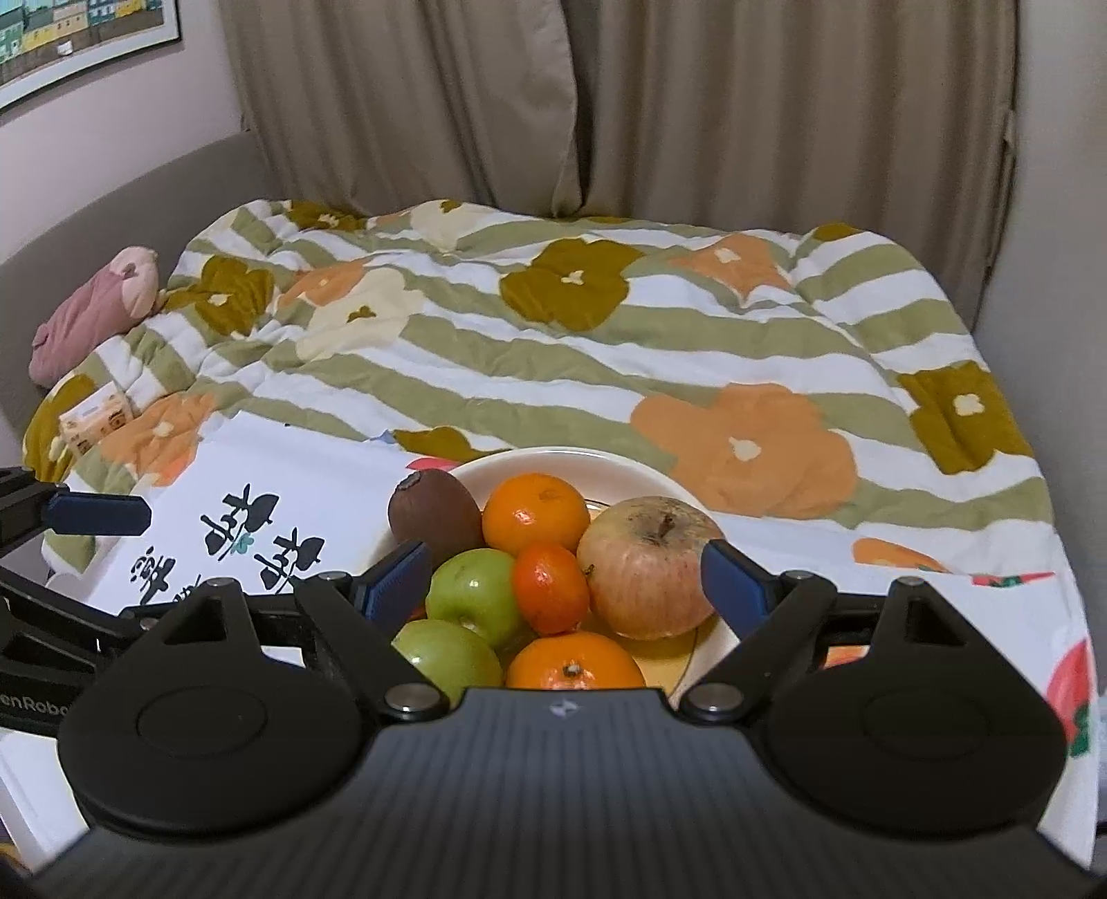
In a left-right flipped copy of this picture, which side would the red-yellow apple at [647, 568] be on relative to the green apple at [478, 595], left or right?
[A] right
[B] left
B
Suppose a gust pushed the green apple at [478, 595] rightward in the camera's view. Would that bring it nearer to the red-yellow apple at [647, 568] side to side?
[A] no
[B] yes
B
